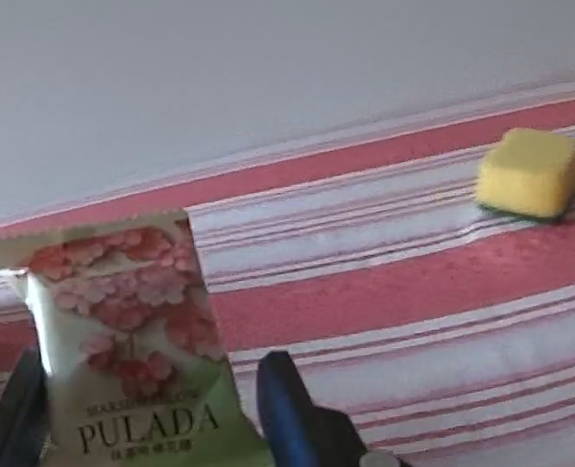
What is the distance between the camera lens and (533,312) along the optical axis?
0.23 m

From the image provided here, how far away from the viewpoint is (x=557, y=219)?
28.1cm

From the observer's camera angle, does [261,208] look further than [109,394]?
Yes

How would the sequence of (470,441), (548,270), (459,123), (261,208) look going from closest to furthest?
(470,441) < (548,270) < (261,208) < (459,123)

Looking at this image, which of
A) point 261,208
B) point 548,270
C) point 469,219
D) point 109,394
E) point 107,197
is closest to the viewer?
point 109,394

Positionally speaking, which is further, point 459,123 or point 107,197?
point 107,197

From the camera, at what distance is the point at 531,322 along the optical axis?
0.22 metres

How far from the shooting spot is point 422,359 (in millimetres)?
223

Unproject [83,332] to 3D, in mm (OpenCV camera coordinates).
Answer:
(-42, 21, 103)

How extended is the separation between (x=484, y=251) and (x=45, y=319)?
0.774 feet

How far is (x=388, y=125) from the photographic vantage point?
45.6 centimetres

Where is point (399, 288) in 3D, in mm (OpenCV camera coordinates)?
(59, 28, 269)

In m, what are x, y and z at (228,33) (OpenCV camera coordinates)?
(-0.044, -0.169, 0.423)

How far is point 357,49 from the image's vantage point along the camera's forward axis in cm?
43.9

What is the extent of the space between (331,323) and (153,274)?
0.16 metres

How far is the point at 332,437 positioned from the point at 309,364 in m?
0.15

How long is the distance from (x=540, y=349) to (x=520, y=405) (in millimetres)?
32

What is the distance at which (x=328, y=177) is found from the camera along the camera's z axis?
0.40 metres

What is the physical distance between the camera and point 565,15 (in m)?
0.43

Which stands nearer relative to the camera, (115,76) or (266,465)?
(266,465)

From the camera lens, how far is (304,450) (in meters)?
0.09

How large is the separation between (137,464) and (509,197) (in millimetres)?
243

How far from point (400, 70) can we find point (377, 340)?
29.1cm
